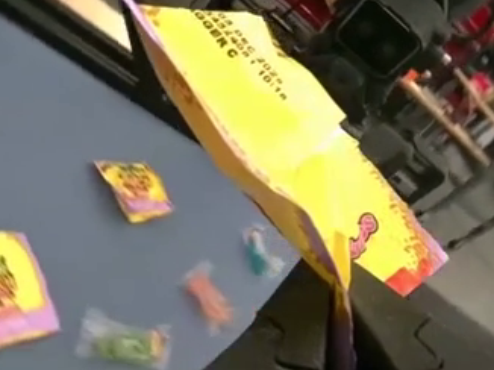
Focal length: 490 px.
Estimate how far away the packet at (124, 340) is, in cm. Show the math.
Real size ≈ 7.6 cm
Opposite edges: (81, 331), (169, 350)
Size in the image = sqrt((169 - 81)^2 + (350 - 331)^2) = 90 px
Distance = focal length * real size / size in the image = 490 * 7.6 / 90 = 41.4 cm
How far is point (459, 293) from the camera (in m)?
3.633
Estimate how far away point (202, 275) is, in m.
0.501
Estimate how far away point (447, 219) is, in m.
4.259
